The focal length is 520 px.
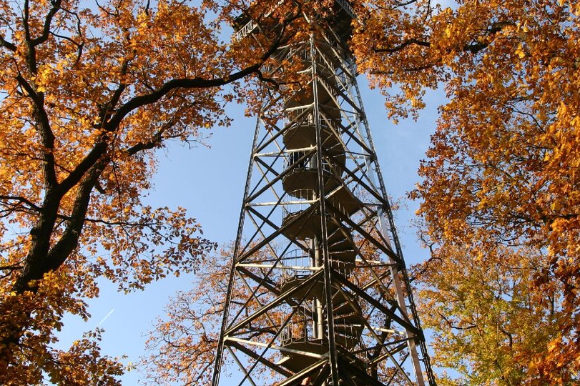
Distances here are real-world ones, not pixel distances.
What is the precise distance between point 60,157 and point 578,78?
8.66 metres

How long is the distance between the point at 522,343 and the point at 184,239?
7096 millimetres

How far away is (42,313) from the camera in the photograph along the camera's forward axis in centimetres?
638

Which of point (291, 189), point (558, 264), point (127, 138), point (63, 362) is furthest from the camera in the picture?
point (291, 189)

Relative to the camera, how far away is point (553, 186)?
19.2ft

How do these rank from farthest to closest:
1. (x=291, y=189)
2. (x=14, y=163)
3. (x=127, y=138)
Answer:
(x=291, y=189)
(x=127, y=138)
(x=14, y=163)

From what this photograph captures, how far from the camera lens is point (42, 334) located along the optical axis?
6510 mm

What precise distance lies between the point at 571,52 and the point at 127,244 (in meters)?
8.31

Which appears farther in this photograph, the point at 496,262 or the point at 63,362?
the point at 496,262

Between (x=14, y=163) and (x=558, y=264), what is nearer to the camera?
(x=558, y=264)

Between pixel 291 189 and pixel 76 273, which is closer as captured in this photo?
pixel 76 273

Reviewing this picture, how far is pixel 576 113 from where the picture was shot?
588 cm

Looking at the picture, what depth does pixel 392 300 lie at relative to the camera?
1057 centimetres

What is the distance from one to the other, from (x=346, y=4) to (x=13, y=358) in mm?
16762

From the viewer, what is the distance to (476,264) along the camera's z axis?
12458 mm

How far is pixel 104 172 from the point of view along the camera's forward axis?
930 cm

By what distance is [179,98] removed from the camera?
10.5m

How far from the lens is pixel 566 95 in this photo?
20.6 feet

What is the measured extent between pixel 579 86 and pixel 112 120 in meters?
6.62

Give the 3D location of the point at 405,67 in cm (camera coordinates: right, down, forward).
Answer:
(218, -236, 963)

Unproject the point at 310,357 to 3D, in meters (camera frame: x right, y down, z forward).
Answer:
(0.40, 3.07, 9.87)

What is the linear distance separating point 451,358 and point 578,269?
7560 millimetres

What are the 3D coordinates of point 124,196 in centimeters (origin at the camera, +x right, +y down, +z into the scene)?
(-335, 7, 1086)
